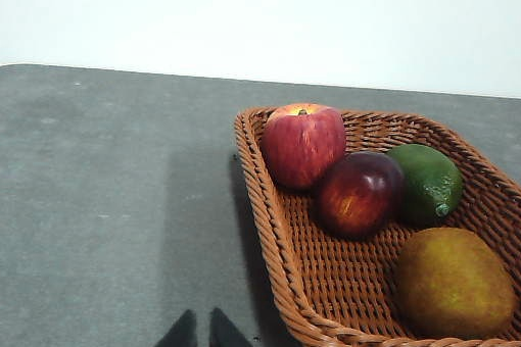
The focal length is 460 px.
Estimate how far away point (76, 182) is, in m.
0.409
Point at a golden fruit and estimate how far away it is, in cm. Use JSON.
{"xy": [455, 283], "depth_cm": 24.9}
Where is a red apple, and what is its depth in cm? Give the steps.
Location: (303, 145)
Opposite edges: (303, 103), (303, 189)
Apparent span = 189 - 103 = 86 px
Physical span: about 7.2 cm
Depth = focal length * physical span / apparent span = 460 * 7.2 / 86 = 38.5 cm
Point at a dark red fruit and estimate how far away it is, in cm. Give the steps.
Location: (358, 193)
Opposite edges: (324, 225), (396, 163)
Apparent span = sqrt((396 - 324)^2 + (225 - 163)^2) = 95 px
Physical span: about 6.8 cm
Depth = focal length * physical span / apparent span = 460 * 6.8 / 95 = 32.9 cm
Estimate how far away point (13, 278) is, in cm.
30.1
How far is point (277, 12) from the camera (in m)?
0.659
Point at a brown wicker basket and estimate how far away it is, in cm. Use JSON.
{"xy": [282, 234], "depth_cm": 25.5}
